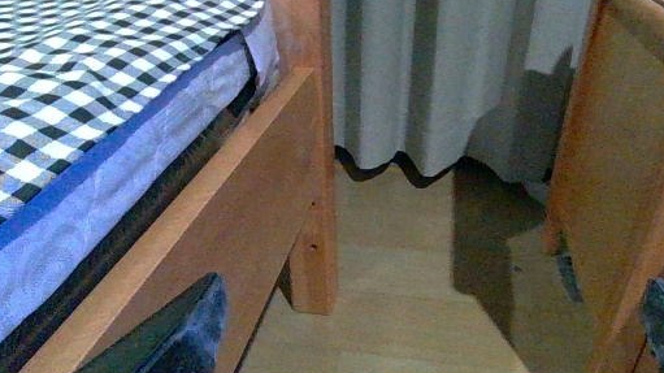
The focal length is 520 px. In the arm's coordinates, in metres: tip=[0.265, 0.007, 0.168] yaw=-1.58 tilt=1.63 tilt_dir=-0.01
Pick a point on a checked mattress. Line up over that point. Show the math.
Checked mattress: pixel (86, 63)
Going straight down, the gripper lands: below the image
Gap right in the image ~ -0.175 m
Gap up in the image ~ 0.207 m
Image right, in the arm's axes = (cos(yaw), sin(yaw)) = (cos(-1.58), sin(-1.58)) = (-0.009, -1.000)
Image up, in the arm's axes = (-sin(yaw), cos(yaw)) = (1.000, -0.009)
Move = gap right * image right + gap up * image up = -0.175 * (-0.009, -1.000) + 0.207 * (1.000, -0.009) = (0.209, 0.173) m
Target = tip + move = (0.265, 0.007) + (0.209, 0.173) = (0.474, 0.180) m
Length of the move = sqrt(0.209**2 + 0.173**2) = 0.271 m
Lined up before moving (within 0.02 m)? 0.271 >= 0.02, so no
